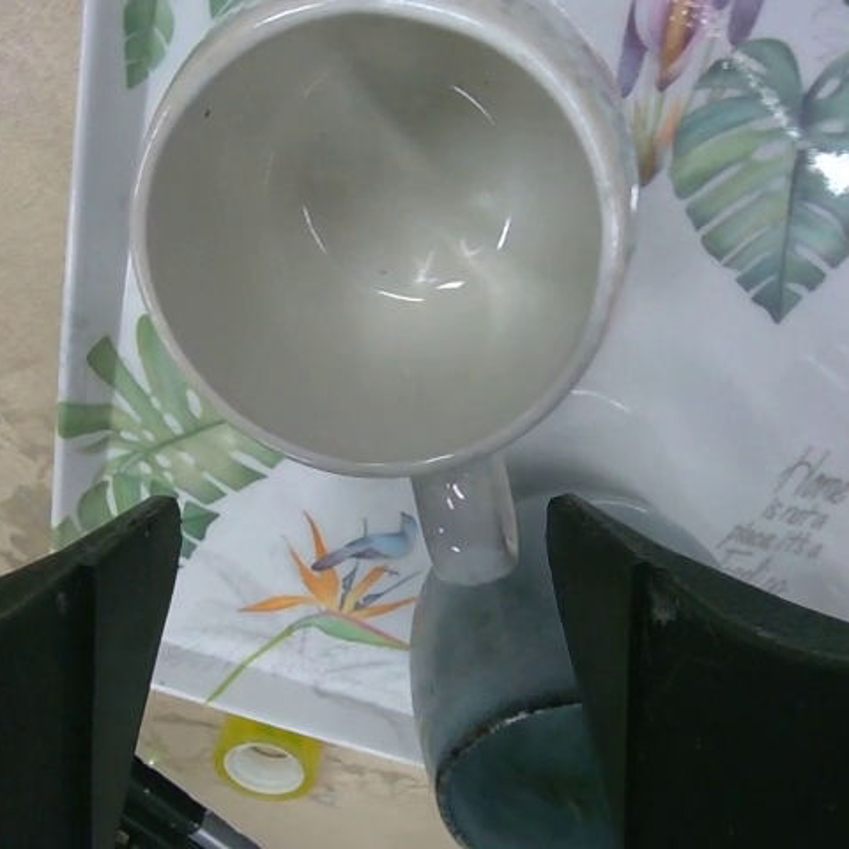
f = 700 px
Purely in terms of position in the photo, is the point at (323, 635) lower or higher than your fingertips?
In the photo, the point at (323, 635) appears lower than the fingertips.
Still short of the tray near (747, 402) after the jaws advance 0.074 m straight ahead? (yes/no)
no
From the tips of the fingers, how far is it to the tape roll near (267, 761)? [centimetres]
That's about 22.4 cm.
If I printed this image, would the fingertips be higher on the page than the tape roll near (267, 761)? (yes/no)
Yes.
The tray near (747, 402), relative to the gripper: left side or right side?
Looks like right.
